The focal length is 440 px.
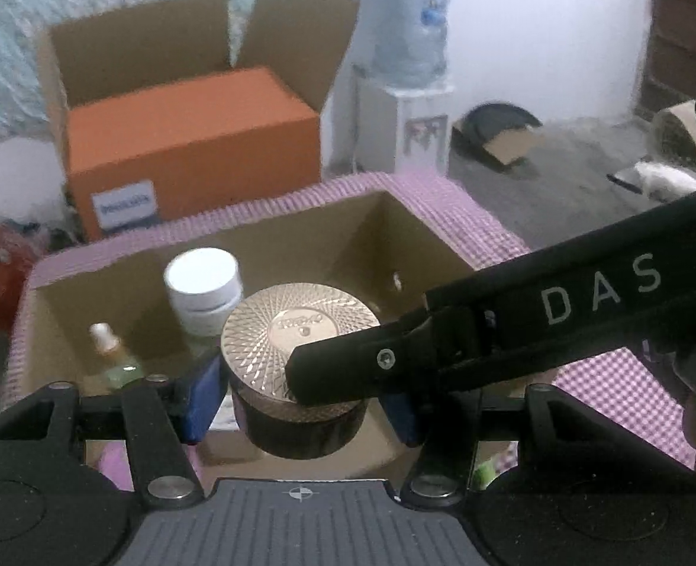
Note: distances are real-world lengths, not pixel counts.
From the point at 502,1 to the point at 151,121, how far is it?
1620mm

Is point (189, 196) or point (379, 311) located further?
point (189, 196)

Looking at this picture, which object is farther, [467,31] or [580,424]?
[467,31]

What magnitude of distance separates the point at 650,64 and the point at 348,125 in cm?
217.2

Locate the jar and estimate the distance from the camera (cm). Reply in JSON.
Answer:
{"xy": [295, 432], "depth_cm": 12.4}

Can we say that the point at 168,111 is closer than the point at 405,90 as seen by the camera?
Yes

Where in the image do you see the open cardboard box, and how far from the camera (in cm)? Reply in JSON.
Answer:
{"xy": [426, 238], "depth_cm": 32.7}

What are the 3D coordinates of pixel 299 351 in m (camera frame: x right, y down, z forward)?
(-0.012, 0.018, 0.114)

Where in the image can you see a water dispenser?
(404, 59)

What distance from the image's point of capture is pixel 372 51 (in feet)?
4.46

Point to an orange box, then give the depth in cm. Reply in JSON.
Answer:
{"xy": [195, 144], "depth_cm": 59.9}

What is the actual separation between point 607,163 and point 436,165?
3.211 feet

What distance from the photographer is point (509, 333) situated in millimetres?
74

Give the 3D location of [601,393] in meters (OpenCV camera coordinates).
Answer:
(0.222, 0.098, 0.334)

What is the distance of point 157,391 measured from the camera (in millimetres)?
97

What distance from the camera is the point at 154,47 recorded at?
0.79m

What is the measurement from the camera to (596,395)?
333 mm

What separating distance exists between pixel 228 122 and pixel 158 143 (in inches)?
4.58

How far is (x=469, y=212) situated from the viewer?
1.749ft

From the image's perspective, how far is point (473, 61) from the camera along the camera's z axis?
1642 millimetres

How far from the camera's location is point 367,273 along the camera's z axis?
40.9 centimetres
